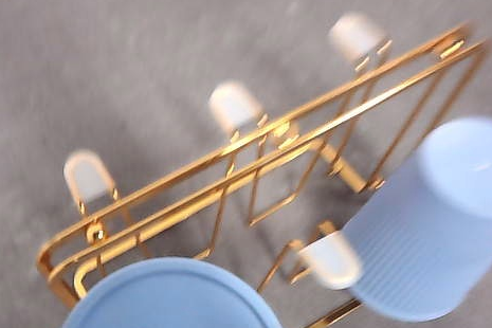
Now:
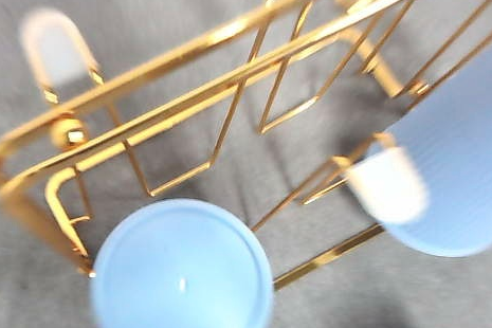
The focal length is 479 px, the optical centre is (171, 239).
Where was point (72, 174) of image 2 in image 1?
[96, 262]
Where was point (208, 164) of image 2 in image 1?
[209, 251]
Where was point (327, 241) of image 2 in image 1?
[316, 312]
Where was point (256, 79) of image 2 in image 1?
[244, 183]
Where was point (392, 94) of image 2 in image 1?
[357, 190]
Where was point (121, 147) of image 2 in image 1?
[134, 241]
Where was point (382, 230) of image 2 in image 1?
[359, 302]
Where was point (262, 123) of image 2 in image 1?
[250, 217]
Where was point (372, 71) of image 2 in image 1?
[339, 172]
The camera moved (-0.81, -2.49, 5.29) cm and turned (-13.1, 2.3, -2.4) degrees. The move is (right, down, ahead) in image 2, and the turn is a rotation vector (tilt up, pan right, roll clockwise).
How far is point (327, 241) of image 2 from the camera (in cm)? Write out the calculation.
Match in image 1: (316, 312)
Lens distortion: small
Corrected for the turn = (316, 312) rotated by (13.1, -2.3, 2.4) degrees = (293, 207)
Disparity in x = 293 - 327 = -34 px
Pixels from centre = 293 - 171 = 122 px
Depth = (focal length × move right - pixels from centre × move ahead) / disparity = (479 × (-0.81) - 122 × 5.29) / (-34) = (-387.99 - 645.38) / (-34) = -1033.37 / (-34) = 30.4 cm
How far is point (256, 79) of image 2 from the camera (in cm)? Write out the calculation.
Match in image 1: (244, 183)
Lens distortion: small
Corrected for the turn = (244, 183) rotated by (13.1, -2.3, 2.4) degrees = (233, 70)
Disparity in x = 233 - 256 = -23 px
Pixels from centre = 233 - 171 = 62 px
Depth = (focal length × move right - pixels from centre × move ahead) / disparity = (479 × (-0.81) - 62 × 5.29) / (-23) = (-387.99 - 327.98) / (-23) = -715.97 / (-23) = 31.1 cm
